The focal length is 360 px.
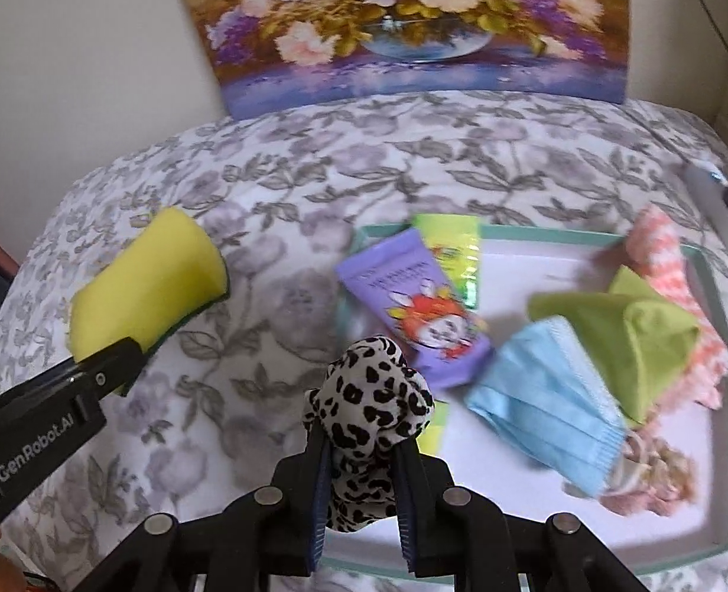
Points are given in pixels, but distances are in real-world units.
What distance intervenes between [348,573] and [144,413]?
214mm

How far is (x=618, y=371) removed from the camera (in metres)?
0.166

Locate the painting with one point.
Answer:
(410, 3)

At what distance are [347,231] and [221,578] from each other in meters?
0.292

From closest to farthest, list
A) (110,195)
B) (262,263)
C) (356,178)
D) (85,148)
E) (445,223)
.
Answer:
1. (445,223)
2. (262,263)
3. (356,178)
4. (110,195)
5. (85,148)

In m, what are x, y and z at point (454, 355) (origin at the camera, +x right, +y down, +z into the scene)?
(0.049, 0.032, 0.191)

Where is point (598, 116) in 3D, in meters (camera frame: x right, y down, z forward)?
(0.300, -0.239, 0.357)

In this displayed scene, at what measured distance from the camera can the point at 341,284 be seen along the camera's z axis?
0.944ft

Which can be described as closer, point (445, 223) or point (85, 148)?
point (445, 223)

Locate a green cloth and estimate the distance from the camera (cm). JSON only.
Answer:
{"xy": [640, 340], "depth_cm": 15.5}

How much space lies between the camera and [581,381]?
0.180 meters

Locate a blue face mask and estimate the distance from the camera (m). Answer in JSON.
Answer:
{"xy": [546, 417], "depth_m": 0.175}

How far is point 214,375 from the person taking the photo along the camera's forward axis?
26.7cm

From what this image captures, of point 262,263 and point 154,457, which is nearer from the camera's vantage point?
point 154,457

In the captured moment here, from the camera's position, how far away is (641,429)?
0.153m

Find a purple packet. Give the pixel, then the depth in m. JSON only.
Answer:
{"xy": [422, 305], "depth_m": 0.208}

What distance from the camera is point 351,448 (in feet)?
0.321

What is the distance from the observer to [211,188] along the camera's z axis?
41.5 centimetres

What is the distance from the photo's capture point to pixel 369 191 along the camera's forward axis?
0.341 m

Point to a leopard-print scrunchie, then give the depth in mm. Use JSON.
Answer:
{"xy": [371, 417], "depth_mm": 98}

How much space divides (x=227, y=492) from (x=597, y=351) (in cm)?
25.7

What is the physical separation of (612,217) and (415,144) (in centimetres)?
20.8

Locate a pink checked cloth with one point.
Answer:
(670, 264)
